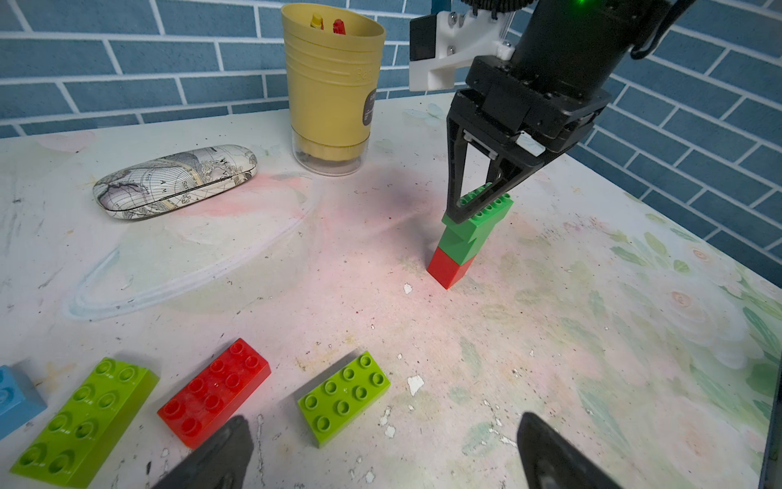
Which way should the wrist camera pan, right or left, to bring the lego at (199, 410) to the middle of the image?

Left.

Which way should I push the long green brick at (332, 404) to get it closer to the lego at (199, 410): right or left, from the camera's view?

Left.

